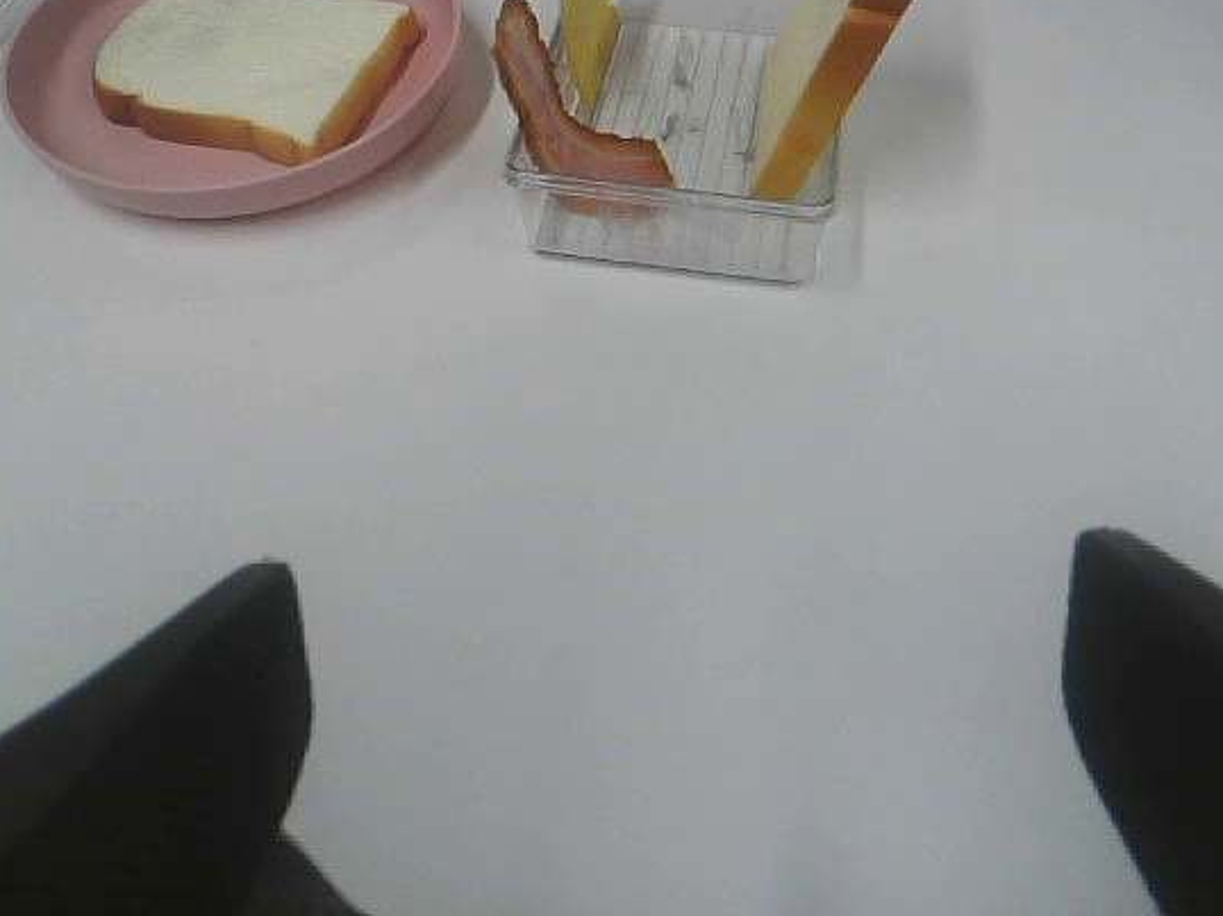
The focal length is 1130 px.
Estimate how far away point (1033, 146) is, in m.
0.53
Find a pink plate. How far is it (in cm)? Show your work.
Location: (126, 167)
Opposite edges: (8, 108), (460, 26)
Size in pixels = √((460 - 8)² + (108 - 26)²) = 459 px
Physical size ≈ 19.8 cm
Distance from the camera = focal length × physical size / size in pixels = 1130 × 19.8 / 459 = 48.7 cm
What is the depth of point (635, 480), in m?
0.41
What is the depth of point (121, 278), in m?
0.47
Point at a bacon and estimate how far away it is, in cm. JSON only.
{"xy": [569, 148], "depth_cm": 46.6}
